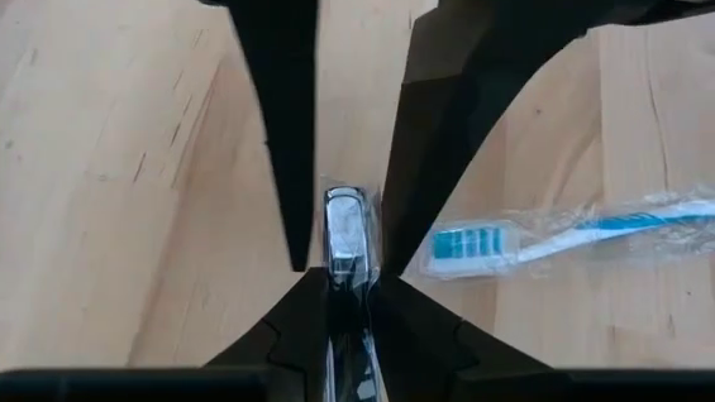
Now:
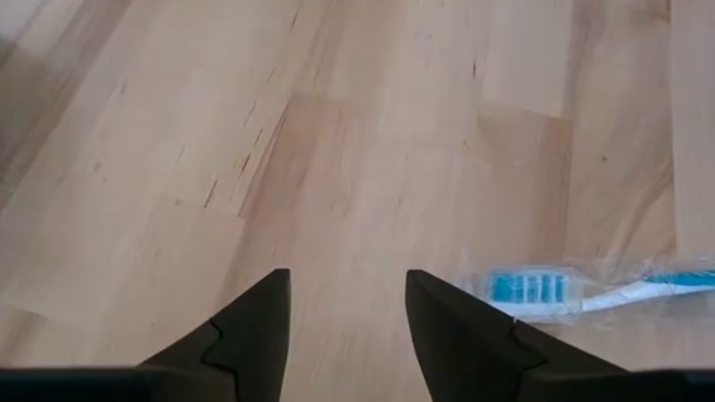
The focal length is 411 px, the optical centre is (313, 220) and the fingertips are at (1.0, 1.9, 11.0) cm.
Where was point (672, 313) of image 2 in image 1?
[600, 257]
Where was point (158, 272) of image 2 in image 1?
[87, 253]
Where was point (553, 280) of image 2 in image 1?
[491, 232]
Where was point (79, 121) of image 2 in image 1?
out of view
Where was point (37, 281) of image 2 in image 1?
out of view
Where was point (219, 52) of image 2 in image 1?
[140, 13]
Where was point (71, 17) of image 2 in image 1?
out of view
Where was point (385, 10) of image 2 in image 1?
out of view
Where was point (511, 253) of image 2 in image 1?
[452, 209]
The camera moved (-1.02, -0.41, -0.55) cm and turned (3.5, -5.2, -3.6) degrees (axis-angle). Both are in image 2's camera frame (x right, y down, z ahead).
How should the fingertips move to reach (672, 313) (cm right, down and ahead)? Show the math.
In image 1: (600, 257)
Lens distortion: small
With the camera's turn undone = (600, 257) rotated by (-3.5, 5.2, 3.6) degrees = (658, 307)
Shift in x = 658 - 672 = -14 px
Pixels from centre = 658 - 313 = 345 px
Depth = (focal length * move right - pixels from centre * move ahead) / shift = (411 * (-1.02) - 345 * (-0.55)) / (-14) = (-419.22 - (-189.75)) / (-14) = -229.47 / (-14) = 16.4 cm
Right of the camera: about 14.5 cm
Down from the camera: about 3.8 cm
Offset = (right, down, depth) - fingertips = (14.5, 3.8, 16.4) - (1.0, 1.9, 11.0) = (13.5, 1.9, 5.4) cm
Is that point where the fingertips would close? no
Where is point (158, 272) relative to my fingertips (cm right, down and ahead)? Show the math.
In image 1: (87, 253)
Lens distortion: small
With the camera's turn undone = (87, 253) rotated by (-3.5, 5.2, 3.6) degrees = (130, 264)
Shift in x = 130 - 158 = -28 px
Pixels from centre = 130 - 313 = -183 px
Depth = (focal length * move right - pixels from centre * move ahead) / shift = (411 * (-1.02) - (-183) * (-0.55)) / (-28) = (-419.22 - 100.65) / (-28) = -519.87 / (-28) = 18.6 cm
Right of the camera = (x - centre x) * depth / focal length = (158 - 313) * 18.6 / 411 = -7.0 cm
Down from the camera = (y - centre y) * depth / focal length = (272 - 220) * 18.6 / 411 = 2.4 cm
Offset = (right, down, depth) - fingertips = (-7.0, 2.4, 18.6) - (1.0, 1.9, 11.0) = (-8.0, 0.5, 7.6) cm
Is that point where the fingertips would close? no
